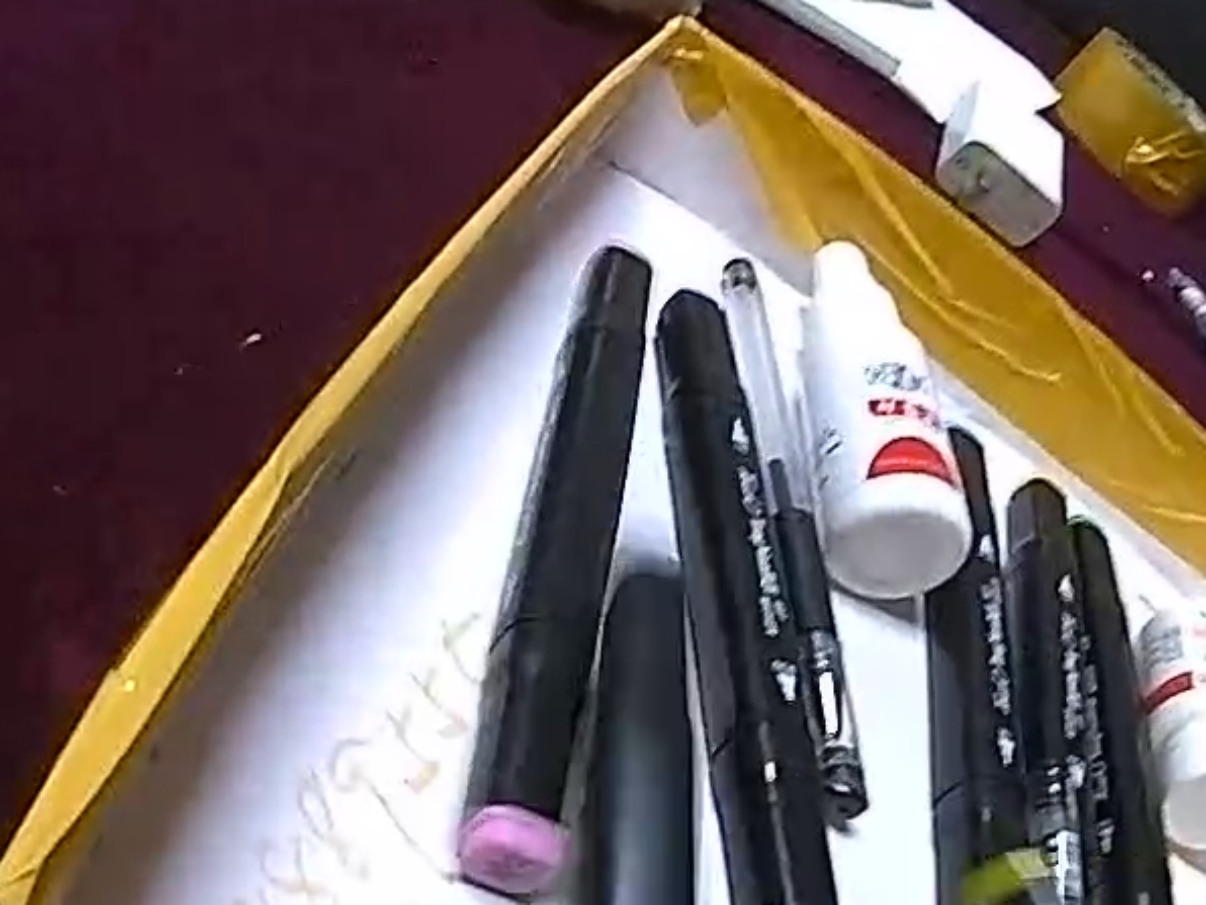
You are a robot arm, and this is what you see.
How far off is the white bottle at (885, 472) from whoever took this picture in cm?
23.7

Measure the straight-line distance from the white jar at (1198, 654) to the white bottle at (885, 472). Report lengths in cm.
9.6

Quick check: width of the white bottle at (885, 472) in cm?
2.8

